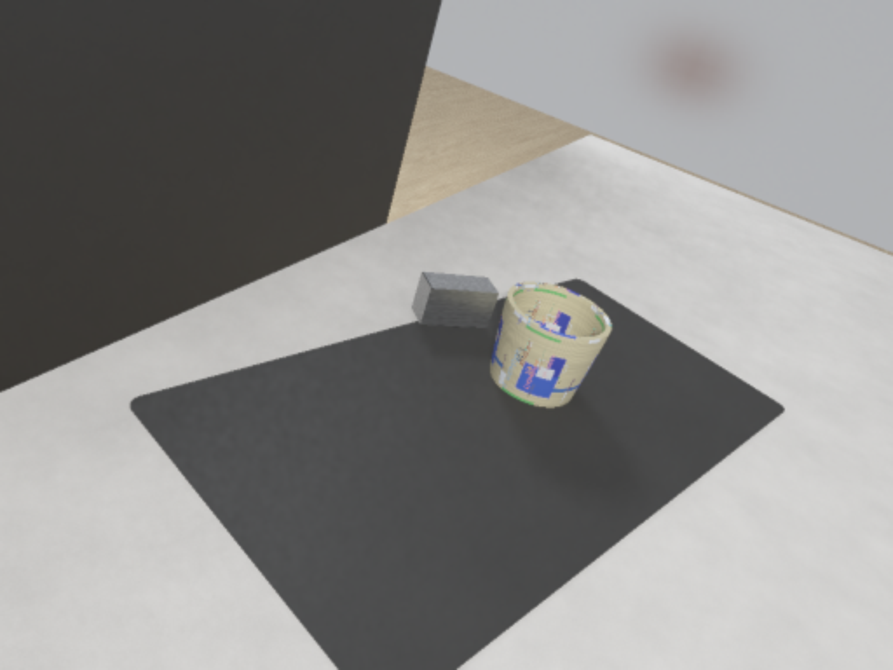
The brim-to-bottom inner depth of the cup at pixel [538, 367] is 51 mm.
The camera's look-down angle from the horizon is 30°.
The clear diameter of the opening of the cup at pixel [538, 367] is 62 mm.
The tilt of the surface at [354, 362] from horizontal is 0°.
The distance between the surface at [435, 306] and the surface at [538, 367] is 94 mm.
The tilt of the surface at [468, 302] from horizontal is 90°.
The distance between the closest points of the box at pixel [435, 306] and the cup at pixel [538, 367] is 28 mm.
